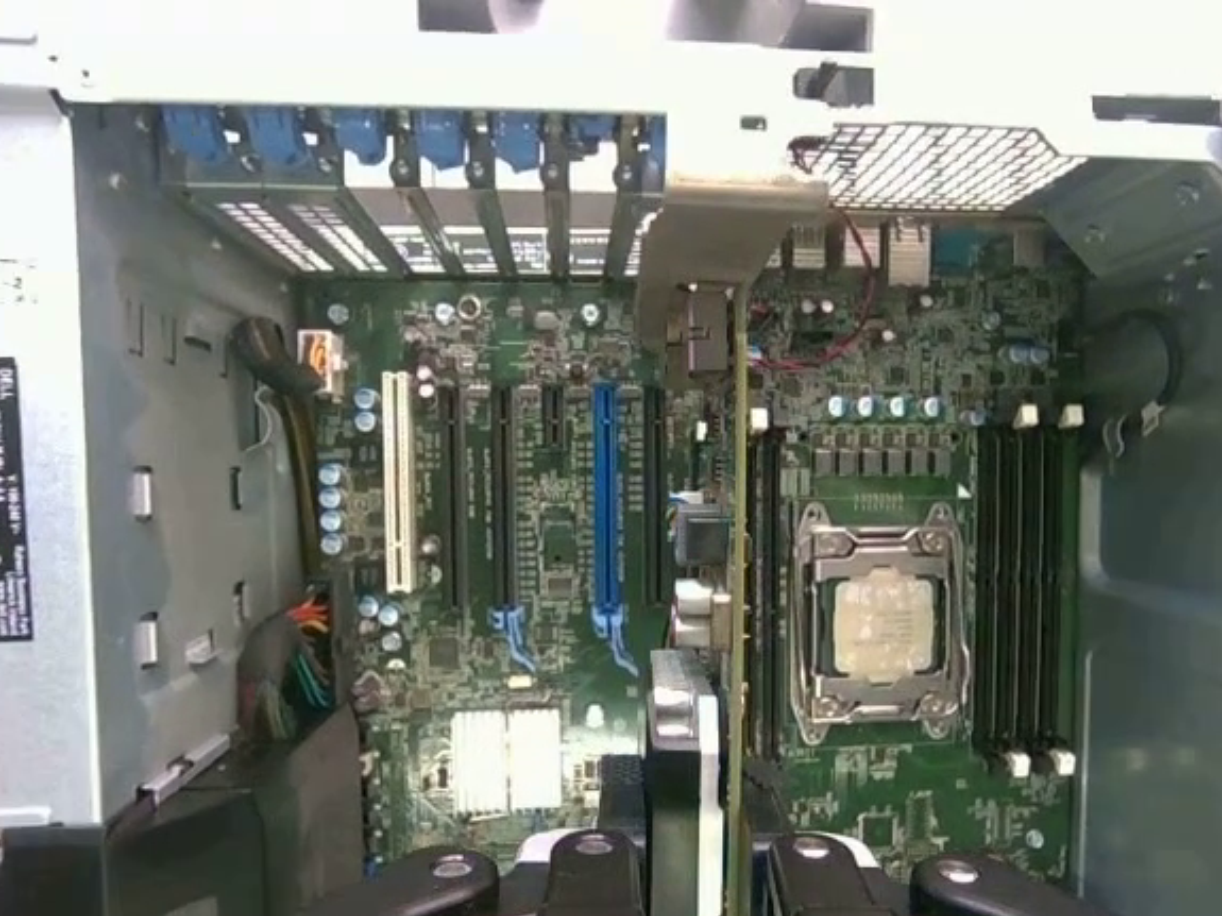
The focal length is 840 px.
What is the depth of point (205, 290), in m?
0.251
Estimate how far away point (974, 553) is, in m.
0.358
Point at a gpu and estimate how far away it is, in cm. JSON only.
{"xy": [687, 827], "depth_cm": 12.3}
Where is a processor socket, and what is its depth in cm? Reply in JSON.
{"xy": [883, 630], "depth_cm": 35.1}
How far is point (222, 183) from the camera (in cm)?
22.4
